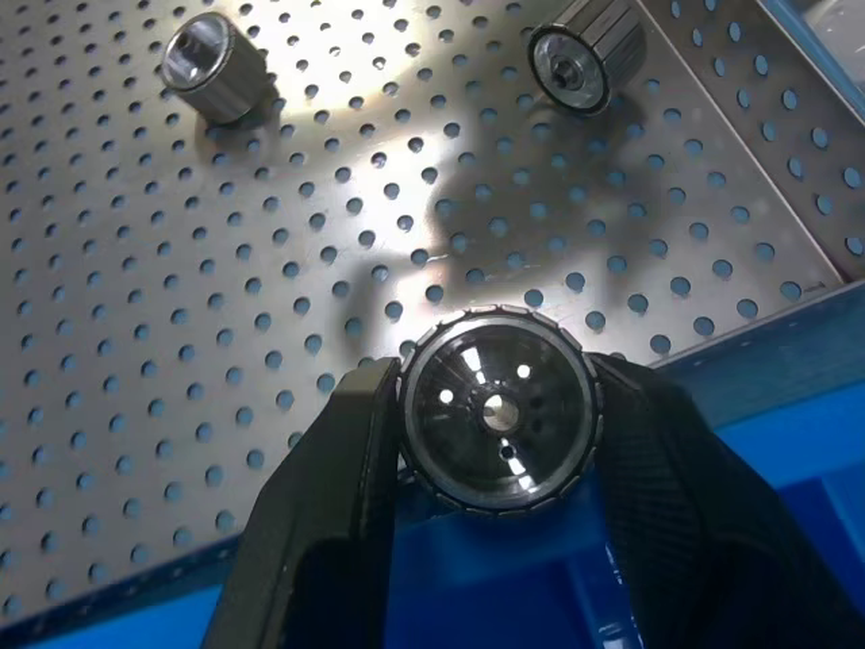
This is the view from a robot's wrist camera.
> Can you estimate how wide the small shiny ribbed metal roller at 214,68 actually is?
Options: 104 mm | 53 mm | 38 mm | 74 mm
38 mm
